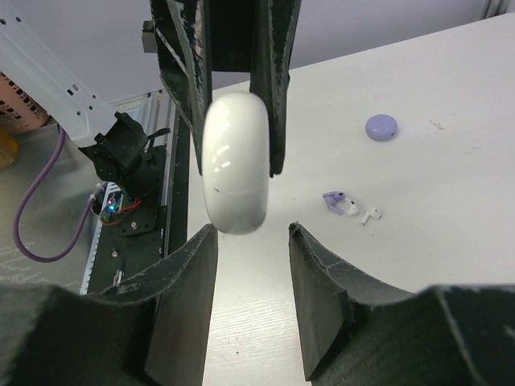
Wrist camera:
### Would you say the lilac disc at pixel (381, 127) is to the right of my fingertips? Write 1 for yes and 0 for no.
1

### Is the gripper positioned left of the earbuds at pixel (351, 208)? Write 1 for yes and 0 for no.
1

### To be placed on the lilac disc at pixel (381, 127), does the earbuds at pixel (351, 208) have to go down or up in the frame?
up

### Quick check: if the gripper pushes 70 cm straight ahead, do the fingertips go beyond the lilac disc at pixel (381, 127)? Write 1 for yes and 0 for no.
1

